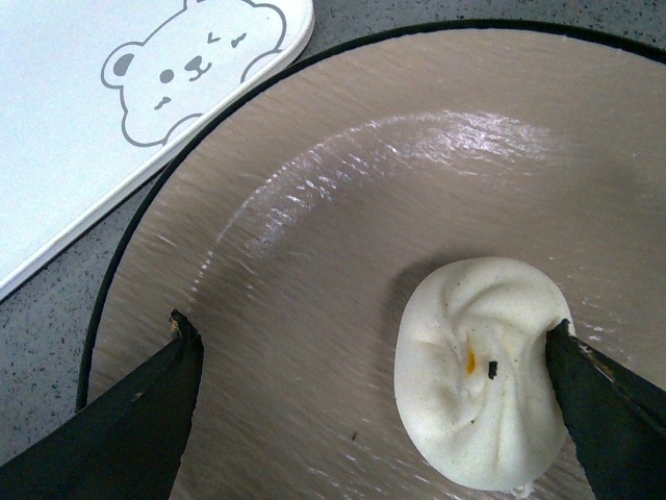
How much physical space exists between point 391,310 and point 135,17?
26.4 cm

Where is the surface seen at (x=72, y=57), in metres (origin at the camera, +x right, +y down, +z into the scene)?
(-0.174, -0.133, 0.276)

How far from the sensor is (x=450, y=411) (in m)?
0.099

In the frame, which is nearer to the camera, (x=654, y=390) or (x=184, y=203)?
(x=654, y=390)

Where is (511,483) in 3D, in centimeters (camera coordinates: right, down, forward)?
(4.1, 5.3, 9.5)

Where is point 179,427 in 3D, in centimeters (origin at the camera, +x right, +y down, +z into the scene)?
(-3.2, 3.6, 8.7)

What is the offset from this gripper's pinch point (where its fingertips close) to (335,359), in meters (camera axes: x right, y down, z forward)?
(-0.008, 0.014, 0.038)

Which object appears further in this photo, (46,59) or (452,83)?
(46,59)

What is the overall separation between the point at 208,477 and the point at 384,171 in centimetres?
11.9

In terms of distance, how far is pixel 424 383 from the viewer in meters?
0.103

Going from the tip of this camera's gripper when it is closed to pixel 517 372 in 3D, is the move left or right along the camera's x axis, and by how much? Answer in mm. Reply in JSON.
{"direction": "right", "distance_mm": 34}

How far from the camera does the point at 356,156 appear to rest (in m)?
0.156

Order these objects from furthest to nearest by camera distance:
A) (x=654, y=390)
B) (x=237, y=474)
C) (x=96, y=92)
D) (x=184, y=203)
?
(x=96, y=92) > (x=184, y=203) > (x=237, y=474) > (x=654, y=390)

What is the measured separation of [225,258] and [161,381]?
79mm

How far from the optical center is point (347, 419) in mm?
132

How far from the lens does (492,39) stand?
0.137 m

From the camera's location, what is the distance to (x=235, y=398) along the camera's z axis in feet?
0.460

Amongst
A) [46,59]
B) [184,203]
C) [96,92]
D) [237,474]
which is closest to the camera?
[237,474]

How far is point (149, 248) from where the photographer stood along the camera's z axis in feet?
0.486

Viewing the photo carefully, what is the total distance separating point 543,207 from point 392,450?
9.1 centimetres

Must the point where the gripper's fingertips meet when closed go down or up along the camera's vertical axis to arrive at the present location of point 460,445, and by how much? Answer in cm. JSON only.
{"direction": "down", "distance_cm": 2.3}

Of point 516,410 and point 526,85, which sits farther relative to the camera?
point 526,85

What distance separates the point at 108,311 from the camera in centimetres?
14.1

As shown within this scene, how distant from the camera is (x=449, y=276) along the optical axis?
4.42 inches

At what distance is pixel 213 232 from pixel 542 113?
0.398 feet

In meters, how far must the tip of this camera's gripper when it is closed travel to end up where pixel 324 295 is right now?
0.048

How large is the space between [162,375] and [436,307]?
6.7 cm
